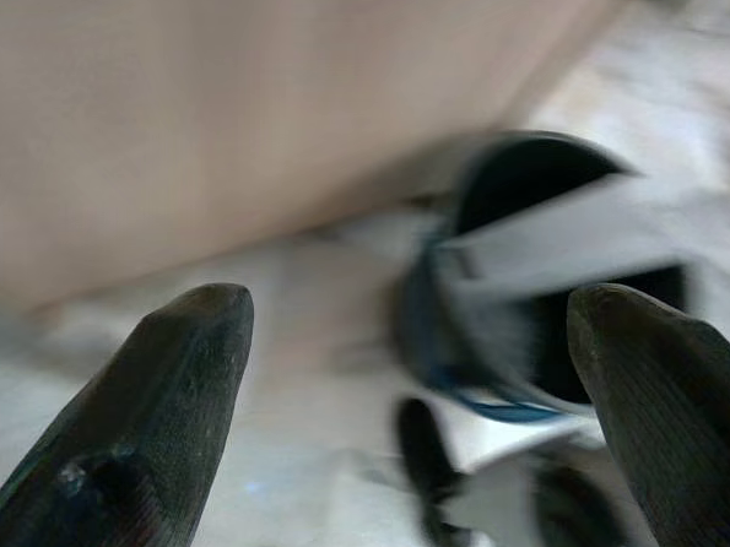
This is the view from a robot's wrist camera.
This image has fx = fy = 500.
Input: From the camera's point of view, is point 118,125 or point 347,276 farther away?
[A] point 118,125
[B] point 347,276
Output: B
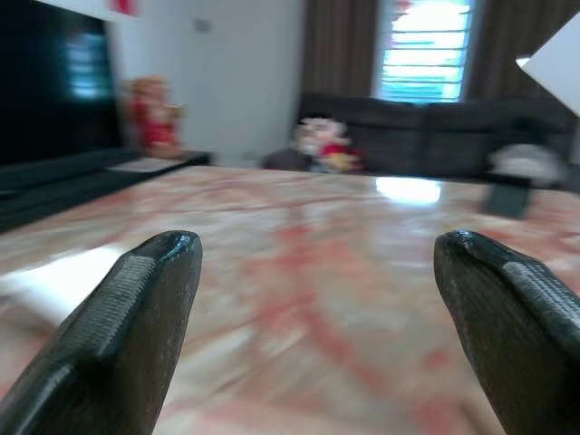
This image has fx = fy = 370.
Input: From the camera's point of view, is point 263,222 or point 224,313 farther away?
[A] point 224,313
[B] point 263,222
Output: B
